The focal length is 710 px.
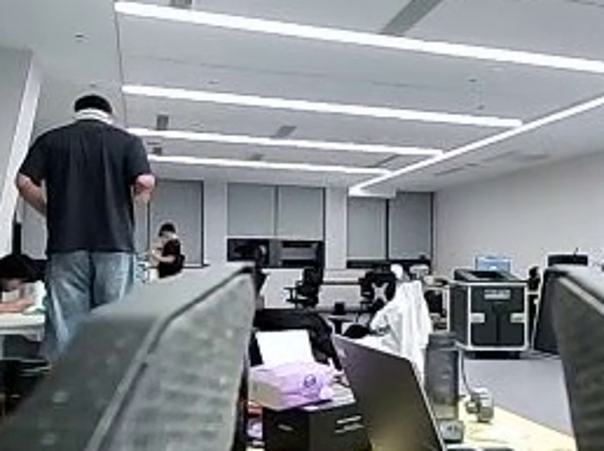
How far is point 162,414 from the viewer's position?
0.233 ft

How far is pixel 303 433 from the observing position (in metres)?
1.172

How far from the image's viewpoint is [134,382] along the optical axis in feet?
0.222

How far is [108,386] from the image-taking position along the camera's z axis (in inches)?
2.65

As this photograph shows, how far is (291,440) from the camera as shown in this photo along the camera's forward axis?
3.927ft

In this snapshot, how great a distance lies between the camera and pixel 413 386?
817mm

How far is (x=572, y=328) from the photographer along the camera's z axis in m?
0.080
